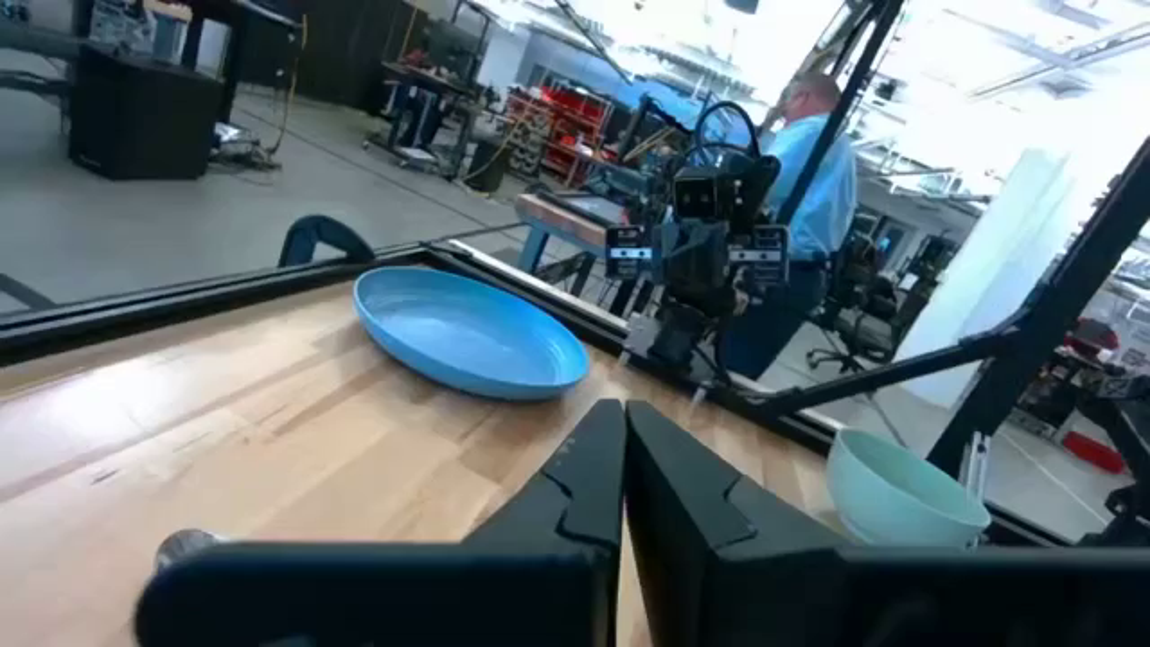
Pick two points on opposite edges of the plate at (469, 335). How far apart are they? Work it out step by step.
Physical size ≈ 24.3 cm
Opposite edges: (354, 297), (584, 374)
Size in pixels = √((584 − 354)² + (374 − 297)²) = 243 px
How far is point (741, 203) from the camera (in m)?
0.606
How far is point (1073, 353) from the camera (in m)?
4.129
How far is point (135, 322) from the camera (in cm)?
41.4
